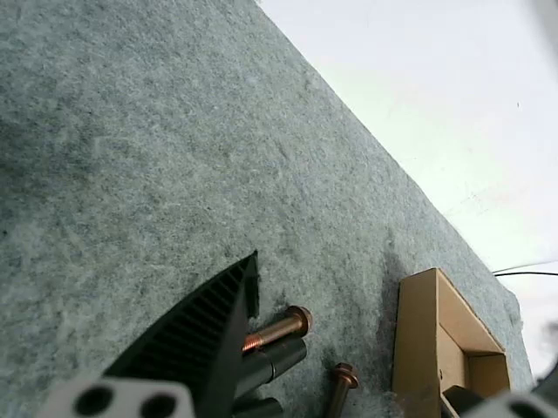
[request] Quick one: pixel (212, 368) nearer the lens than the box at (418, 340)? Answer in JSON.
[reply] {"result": true}
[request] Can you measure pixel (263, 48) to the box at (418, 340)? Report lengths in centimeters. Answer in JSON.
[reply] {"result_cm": 29.5}
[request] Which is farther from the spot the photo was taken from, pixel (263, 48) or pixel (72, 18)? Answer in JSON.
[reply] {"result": "pixel (263, 48)"}
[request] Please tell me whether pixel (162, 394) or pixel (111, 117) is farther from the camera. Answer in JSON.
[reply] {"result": "pixel (111, 117)"}
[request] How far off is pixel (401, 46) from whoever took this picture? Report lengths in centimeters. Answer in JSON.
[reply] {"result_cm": 41.5}
